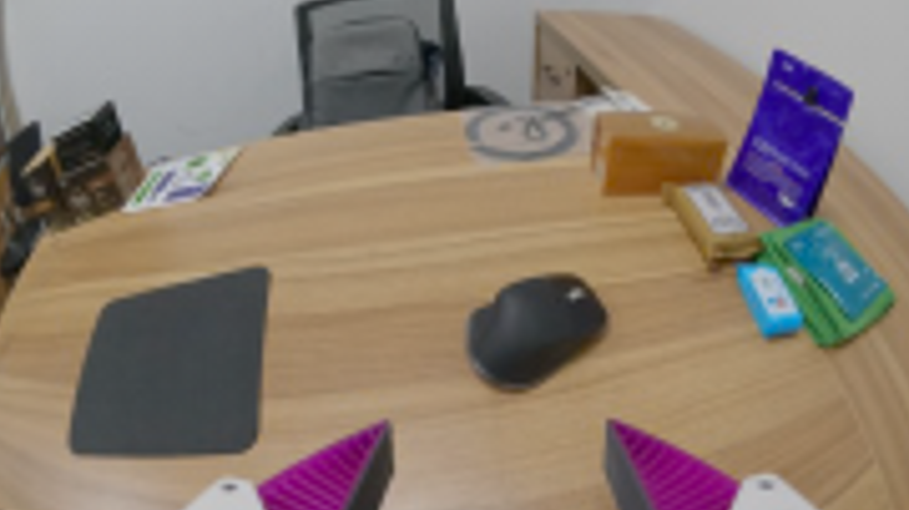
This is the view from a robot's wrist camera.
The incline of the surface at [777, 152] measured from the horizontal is 77°.
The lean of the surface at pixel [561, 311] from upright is 64°.
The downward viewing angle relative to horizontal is 43°.
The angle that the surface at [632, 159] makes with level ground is 88°.
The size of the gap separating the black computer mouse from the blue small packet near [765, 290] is 152 millimeters.
